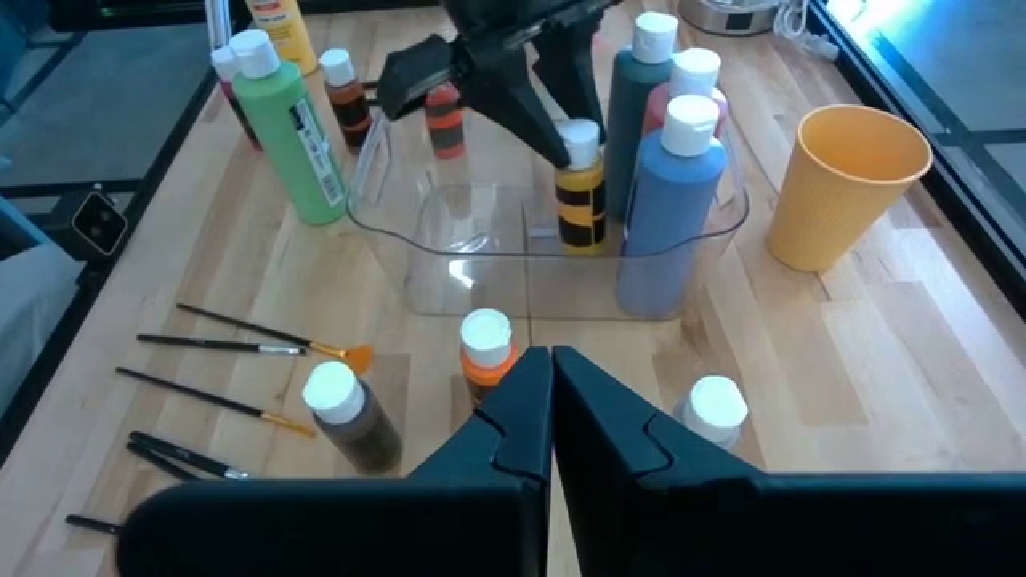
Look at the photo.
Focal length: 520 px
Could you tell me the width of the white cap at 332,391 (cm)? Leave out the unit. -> 3.1
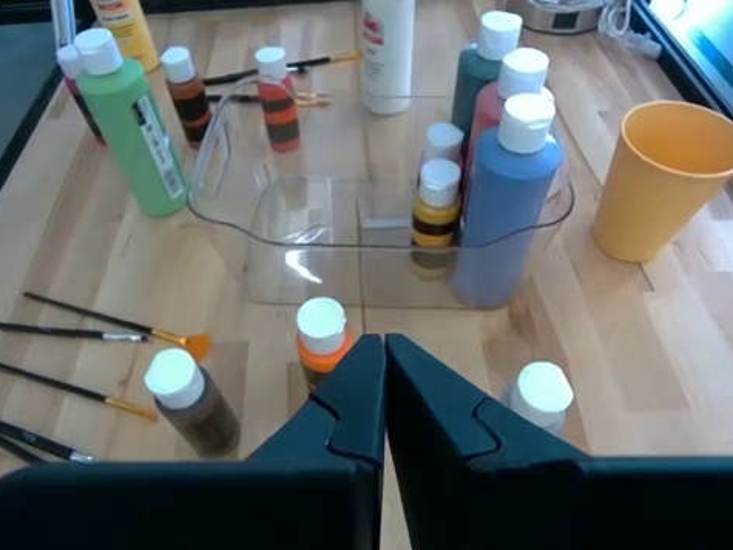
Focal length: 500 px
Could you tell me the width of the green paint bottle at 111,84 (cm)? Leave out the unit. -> 4.8
